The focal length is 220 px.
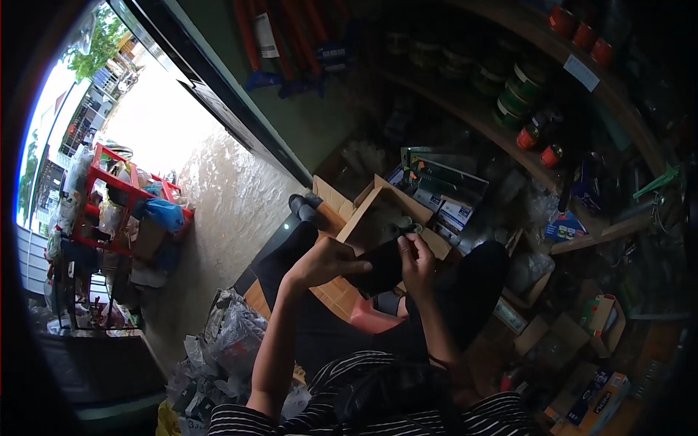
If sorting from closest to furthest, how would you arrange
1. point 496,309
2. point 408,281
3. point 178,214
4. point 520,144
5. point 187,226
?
1. point 408,281
2. point 520,144
3. point 496,309
4. point 178,214
5. point 187,226

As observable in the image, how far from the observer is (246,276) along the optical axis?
1.109 m

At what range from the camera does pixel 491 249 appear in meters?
0.546

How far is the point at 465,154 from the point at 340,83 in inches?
21.31

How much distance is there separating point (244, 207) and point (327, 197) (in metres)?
0.654

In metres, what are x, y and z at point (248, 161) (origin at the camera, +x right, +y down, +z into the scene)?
(-0.775, -0.429, 1.357)

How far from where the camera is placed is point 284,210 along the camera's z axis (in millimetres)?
1217

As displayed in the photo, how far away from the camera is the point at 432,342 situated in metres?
0.380

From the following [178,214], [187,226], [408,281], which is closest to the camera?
[408,281]

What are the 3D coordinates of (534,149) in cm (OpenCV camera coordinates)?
(49.7, -21.3, 47.3)

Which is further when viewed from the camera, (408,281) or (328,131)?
(328,131)

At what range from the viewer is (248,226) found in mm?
1227

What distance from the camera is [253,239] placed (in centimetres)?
119.4

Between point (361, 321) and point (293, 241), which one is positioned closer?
point (361, 321)

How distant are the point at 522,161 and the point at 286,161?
0.918 meters

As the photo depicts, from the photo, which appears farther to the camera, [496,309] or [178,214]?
[178,214]

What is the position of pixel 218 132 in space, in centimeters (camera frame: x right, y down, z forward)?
(-121.2, -77.5, 149.7)

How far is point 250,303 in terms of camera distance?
3.482 ft

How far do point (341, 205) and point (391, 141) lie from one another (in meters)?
0.357

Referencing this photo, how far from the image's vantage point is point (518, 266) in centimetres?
77.8

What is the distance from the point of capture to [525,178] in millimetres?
760

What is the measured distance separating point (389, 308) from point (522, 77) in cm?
81.7

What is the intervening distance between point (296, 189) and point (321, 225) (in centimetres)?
32.6
